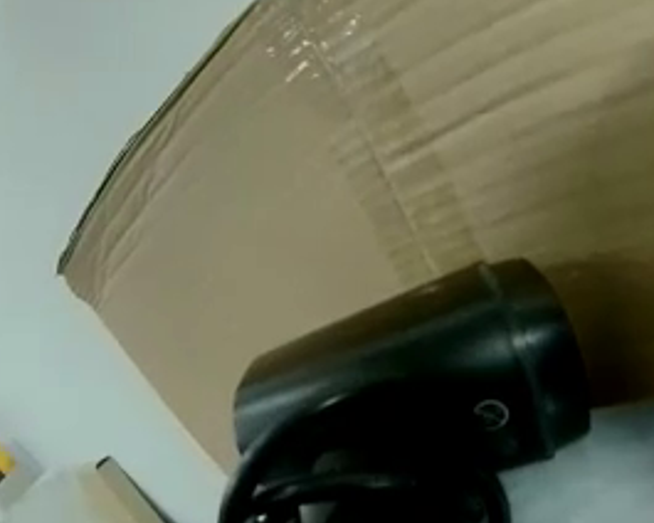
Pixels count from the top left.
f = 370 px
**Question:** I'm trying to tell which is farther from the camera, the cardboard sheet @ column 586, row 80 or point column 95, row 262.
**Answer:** point column 95, row 262

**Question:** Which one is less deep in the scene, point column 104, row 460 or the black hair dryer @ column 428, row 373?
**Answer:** black hair dryer @ column 428, row 373

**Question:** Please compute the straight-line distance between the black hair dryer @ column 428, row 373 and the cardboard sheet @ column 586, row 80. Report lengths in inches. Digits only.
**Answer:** 4.0

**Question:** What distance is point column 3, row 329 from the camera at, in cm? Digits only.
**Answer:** 47.3

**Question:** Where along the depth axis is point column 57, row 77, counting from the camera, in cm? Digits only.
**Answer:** 22.7

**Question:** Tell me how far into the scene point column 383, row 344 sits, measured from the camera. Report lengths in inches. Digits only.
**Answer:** 4.2

